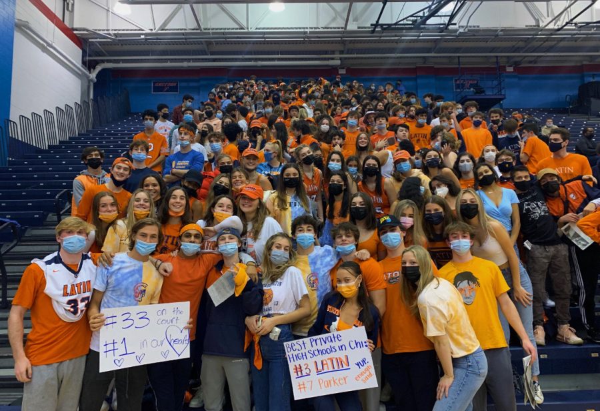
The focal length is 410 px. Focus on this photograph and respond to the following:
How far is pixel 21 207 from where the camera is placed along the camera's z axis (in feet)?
28.5

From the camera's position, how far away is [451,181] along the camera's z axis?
4.84 metres

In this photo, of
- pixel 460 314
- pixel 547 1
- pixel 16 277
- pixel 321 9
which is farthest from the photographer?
pixel 321 9

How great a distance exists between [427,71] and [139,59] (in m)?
16.7

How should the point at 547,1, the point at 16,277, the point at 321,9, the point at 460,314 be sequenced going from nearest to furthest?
1. the point at 460,314
2. the point at 16,277
3. the point at 547,1
4. the point at 321,9

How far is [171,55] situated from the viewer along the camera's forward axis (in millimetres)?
22531

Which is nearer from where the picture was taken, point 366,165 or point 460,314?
point 460,314

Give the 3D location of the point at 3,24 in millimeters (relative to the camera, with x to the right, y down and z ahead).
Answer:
(-9442, -5754, 12906)

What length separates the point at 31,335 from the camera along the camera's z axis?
326 cm

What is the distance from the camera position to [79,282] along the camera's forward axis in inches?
132

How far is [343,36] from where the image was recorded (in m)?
20.2

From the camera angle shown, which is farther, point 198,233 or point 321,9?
point 321,9

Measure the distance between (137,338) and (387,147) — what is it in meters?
5.64

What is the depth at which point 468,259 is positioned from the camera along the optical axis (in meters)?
3.60

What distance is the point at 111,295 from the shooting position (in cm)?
348

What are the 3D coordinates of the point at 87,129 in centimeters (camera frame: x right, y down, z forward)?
(-917, -326, 1748)

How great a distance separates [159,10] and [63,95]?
6.92 m

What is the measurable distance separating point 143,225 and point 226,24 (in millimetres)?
20062

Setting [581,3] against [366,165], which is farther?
[581,3]

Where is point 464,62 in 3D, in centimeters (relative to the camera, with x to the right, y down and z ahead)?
(996, -867, 2461)

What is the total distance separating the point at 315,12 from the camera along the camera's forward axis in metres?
20.9

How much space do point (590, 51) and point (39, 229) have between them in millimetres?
28242

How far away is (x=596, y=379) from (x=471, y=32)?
772 inches
